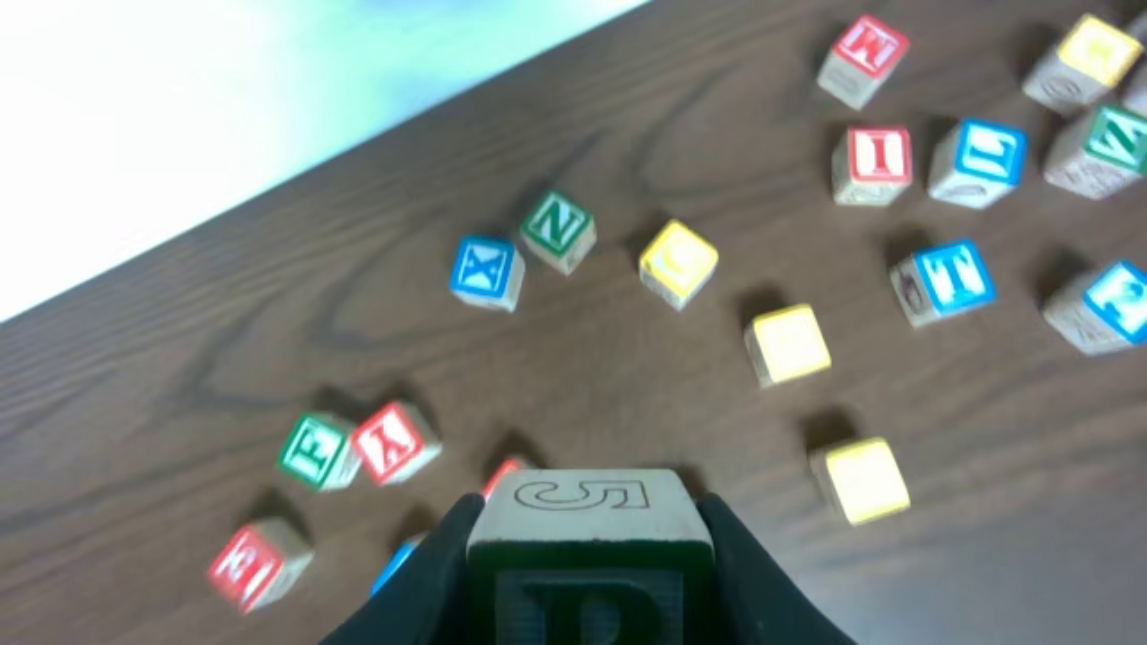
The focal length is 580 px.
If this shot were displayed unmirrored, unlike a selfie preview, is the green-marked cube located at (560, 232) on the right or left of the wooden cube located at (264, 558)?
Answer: right
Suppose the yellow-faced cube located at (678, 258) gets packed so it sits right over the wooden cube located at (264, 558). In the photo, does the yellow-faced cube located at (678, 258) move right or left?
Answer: left
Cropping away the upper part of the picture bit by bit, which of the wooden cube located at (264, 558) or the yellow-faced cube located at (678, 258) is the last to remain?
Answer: the wooden cube
